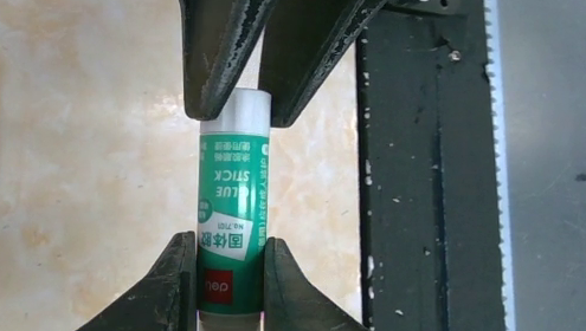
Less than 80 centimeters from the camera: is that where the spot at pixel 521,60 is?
Yes.
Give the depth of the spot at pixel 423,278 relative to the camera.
37.2 centimeters.
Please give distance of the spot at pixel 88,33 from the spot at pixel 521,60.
34.2 centimeters.
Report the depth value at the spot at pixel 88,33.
28.9 centimeters.
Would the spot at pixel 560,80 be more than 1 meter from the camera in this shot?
No.
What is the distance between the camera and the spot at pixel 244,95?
13.4 centimeters.
